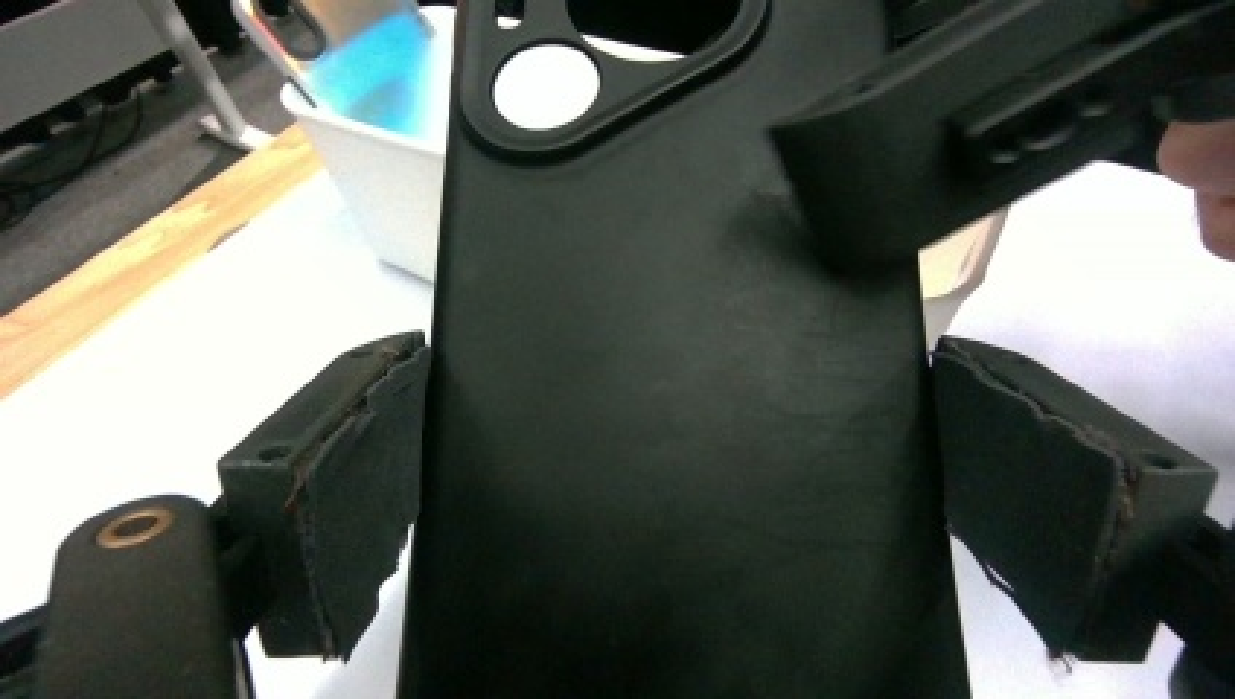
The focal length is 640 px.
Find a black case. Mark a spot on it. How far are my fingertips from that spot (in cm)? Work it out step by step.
Where the fingertips would meet: pixel (673, 361), depth ≈ 11.2 cm
Black case: pixel (683, 540), depth ≈ 8.3 cm
Forward = object depth - fingertip depth = 8.3 - 11.2 = -2.9 cm
Right of the fingertips ≈ -0.1 cm
Down from the fingertips ≈ 2.3 cm
Total distance = √(forward² + right² + down²) = √((-2.9)² + (-0.1)² + 2.3²) = 3.7 cm
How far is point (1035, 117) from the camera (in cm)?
7.6
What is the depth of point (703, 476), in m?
0.085
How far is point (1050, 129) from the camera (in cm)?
7.7
